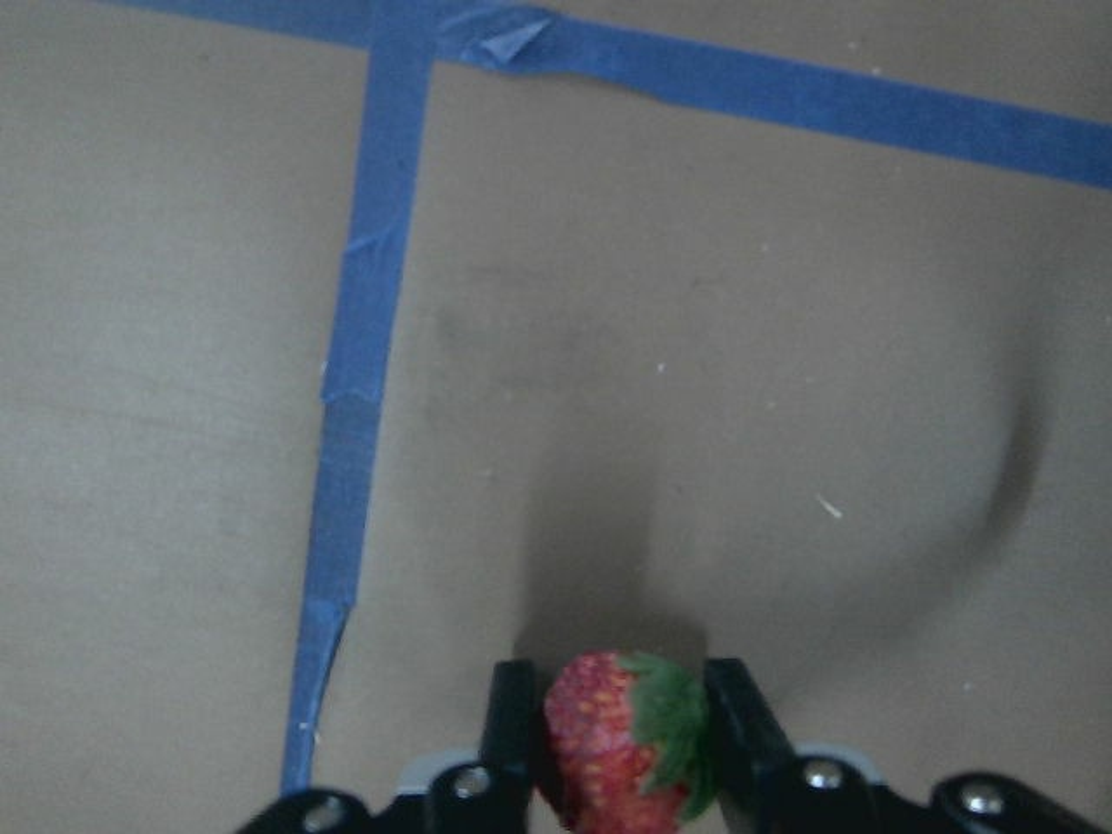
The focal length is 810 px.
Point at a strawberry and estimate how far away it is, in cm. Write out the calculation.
Position in the image: (628, 720)
Edge pixels: (549, 746), (707, 739)
Apparent span = sqrt((707 - 549)^2 + (746 - 739)^2) = 158 px
Physical span: about 2.6 cm
Distance = focal length * physical span / apparent span = 810 * 2.6 / 158 = 13.3 cm
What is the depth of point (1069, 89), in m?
0.134
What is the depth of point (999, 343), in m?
0.143
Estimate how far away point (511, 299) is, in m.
0.140
